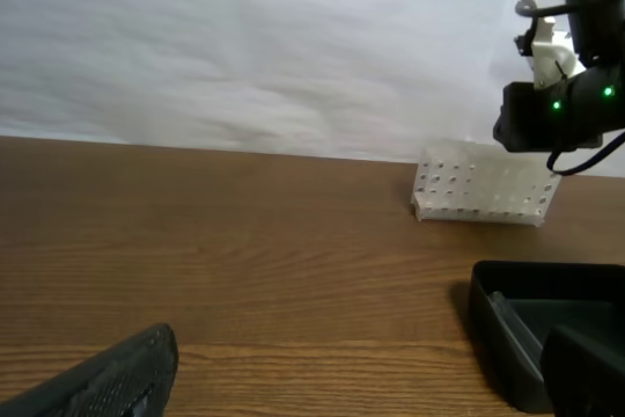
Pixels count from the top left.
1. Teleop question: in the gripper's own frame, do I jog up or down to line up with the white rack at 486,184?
down
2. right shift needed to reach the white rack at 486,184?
yes
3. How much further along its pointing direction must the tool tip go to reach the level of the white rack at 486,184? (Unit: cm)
38.2
